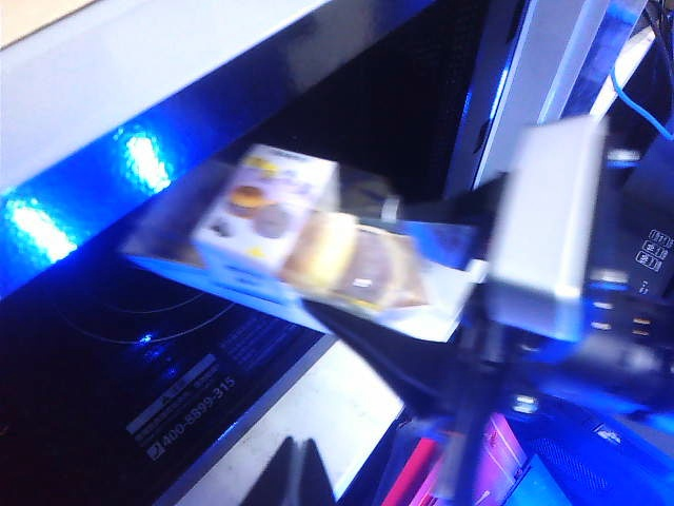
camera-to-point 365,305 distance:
0.213m
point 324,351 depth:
0.331m
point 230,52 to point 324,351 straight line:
0.244m
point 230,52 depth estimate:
0.117m
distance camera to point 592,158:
0.141m
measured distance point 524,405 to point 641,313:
0.061m
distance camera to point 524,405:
0.203m
